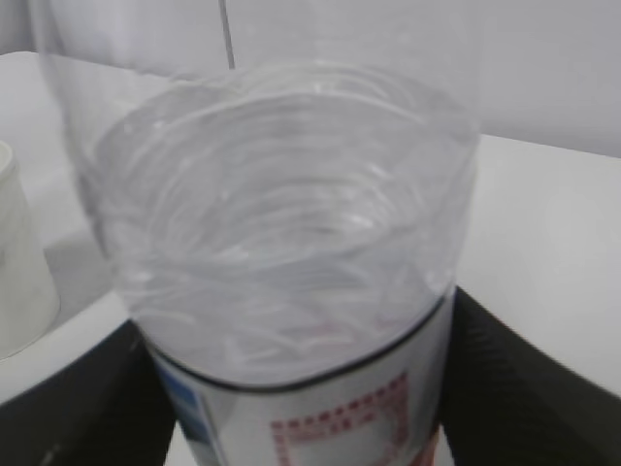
Depth reading at point (480, 328)? No need to be exact.
9 centimeters.
Quick one: depth of point (548, 290)? No need to be exact.
24 centimeters.
Quick one: depth of point (527, 214)? No need to be exact.
29 centimeters.
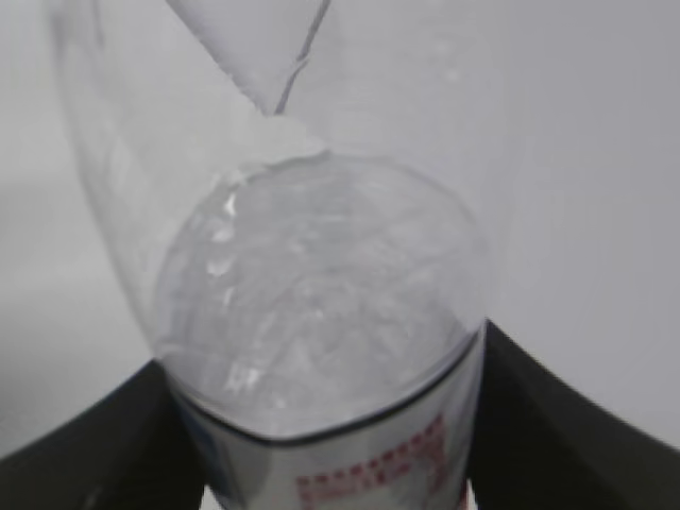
Depth reading at point (21, 384)? No need to be exact.
23 centimeters.
Quick one: depth of point (13, 335)? No need to be exact.
25 centimeters.
Quick one: depth of point (94, 439)? No need to be exact.
7 centimeters.
